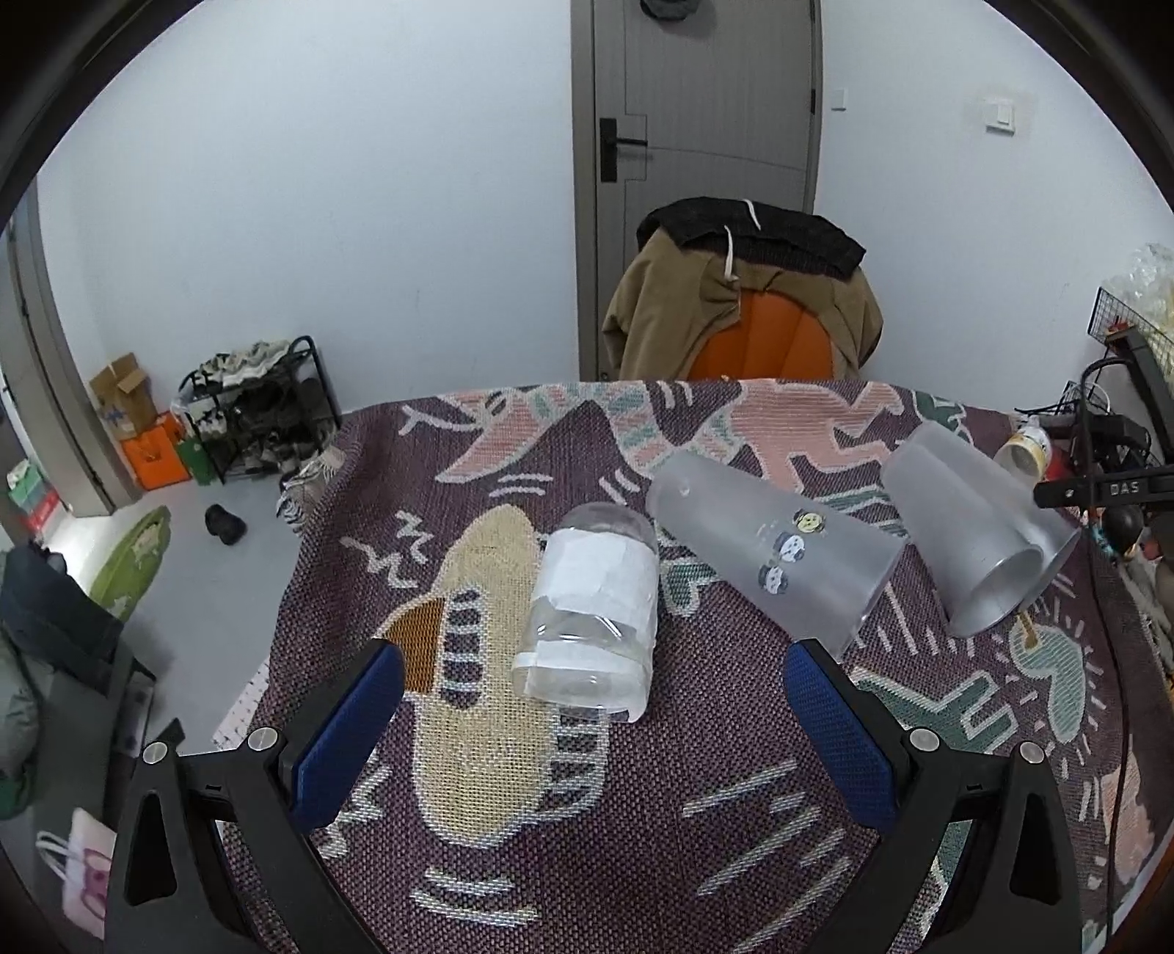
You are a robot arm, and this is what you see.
Prompt: How wide must the gripper open to fit around the white label in centimeters?
Response: 5.8 centimetres

Prompt: Which is nearest the camera out of the patterned purple blanket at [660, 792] and the shoe rack?
Response: The patterned purple blanket

Prompt: please estimate depth for the white label
Give it in centimeters.
Response: 20.7 centimetres

